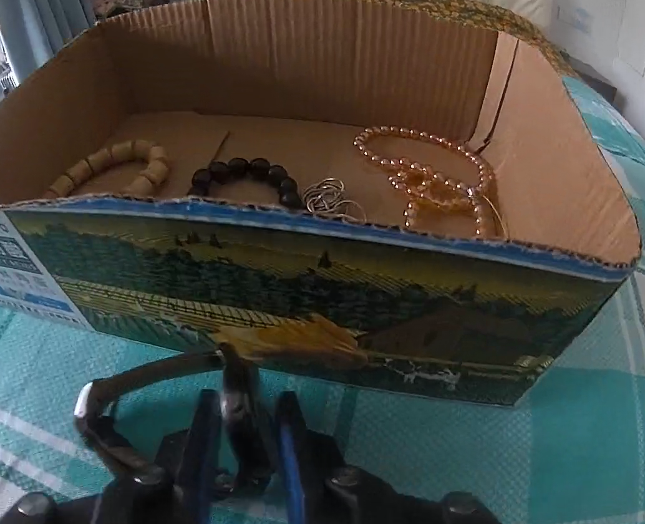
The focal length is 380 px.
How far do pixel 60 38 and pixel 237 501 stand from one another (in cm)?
182.7

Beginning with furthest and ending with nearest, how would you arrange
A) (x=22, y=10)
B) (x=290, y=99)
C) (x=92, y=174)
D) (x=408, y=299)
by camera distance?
(x=22, y=10)
(x=290, y=99)
(x=92, y=174)
(x=408, y=299)

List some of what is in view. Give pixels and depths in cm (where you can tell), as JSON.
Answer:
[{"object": "wooden bead bracelet", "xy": [116, 168]}, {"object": "open cardboard box", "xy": [315, 293], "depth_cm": 10.1}, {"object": "black watch", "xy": [241, 399], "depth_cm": 10.6}, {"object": "dark bead bracelet", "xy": [247, 178]}, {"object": "amber bead string", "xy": [434, 174]}]

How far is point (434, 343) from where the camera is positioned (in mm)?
112

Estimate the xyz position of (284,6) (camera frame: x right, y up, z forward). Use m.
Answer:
(-0.015, 0.167, 0.209)

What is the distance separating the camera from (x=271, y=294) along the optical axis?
104mm

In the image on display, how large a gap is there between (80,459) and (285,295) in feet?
0.350

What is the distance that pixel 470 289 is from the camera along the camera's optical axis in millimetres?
90

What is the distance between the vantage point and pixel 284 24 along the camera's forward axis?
8.58 inches

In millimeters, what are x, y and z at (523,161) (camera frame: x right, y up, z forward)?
(122, 61, 202)

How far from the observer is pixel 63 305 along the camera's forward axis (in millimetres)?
135

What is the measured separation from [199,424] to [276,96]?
23.4 cm

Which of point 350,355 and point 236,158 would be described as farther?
point 236,158

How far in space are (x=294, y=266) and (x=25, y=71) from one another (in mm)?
1783

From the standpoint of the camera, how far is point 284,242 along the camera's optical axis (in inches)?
3.43

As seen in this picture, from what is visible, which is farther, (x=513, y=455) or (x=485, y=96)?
(x=485, y=96)

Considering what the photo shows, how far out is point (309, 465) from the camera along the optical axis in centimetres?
8.0

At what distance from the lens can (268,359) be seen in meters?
0.138
